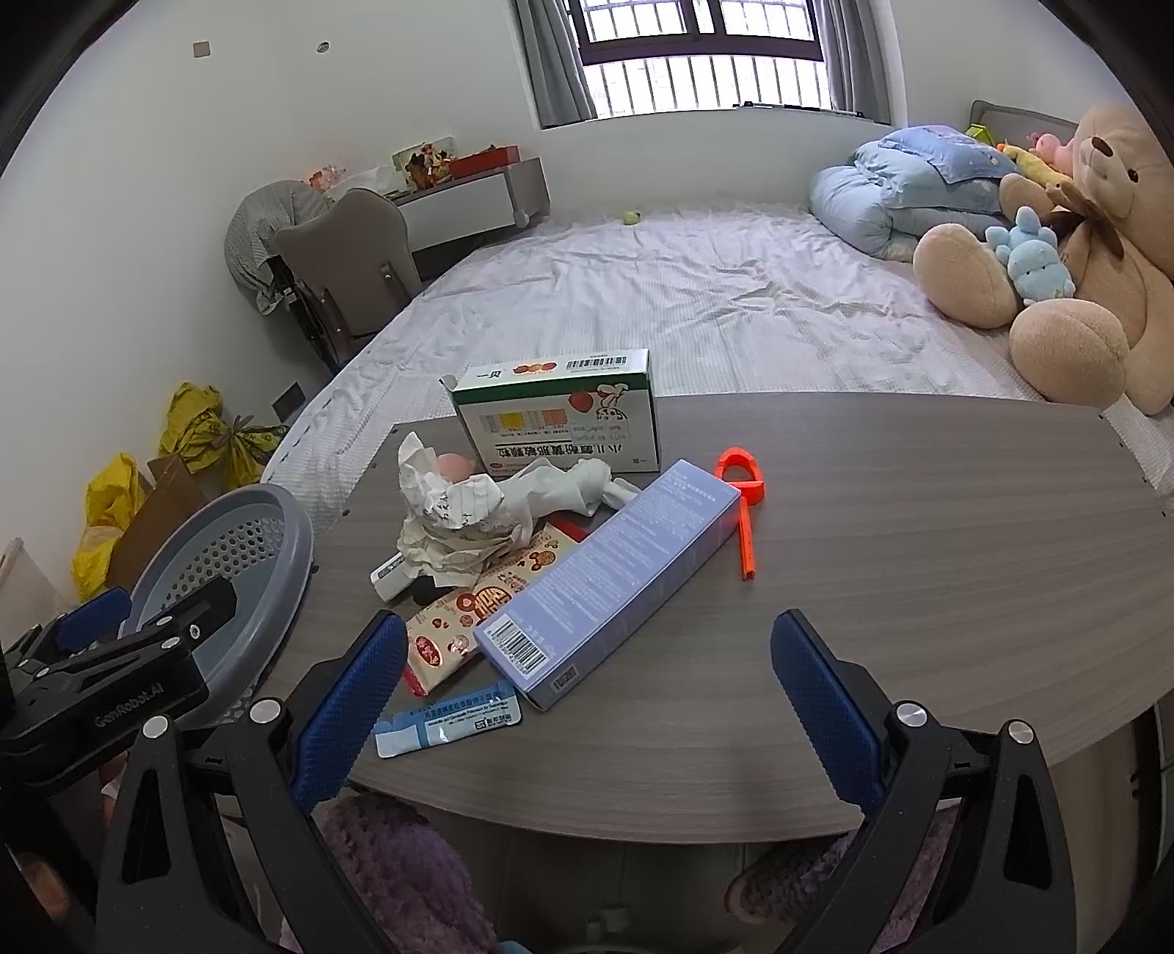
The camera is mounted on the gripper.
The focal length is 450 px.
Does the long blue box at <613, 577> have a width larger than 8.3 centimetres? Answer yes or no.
No.
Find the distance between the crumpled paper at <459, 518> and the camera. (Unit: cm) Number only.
23.3
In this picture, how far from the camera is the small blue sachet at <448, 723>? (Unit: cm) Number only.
20.1
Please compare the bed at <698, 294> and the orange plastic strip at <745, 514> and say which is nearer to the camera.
orange plastic strip
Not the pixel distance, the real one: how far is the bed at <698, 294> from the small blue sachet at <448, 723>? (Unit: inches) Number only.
30.3
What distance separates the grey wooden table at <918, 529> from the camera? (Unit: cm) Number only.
22.6
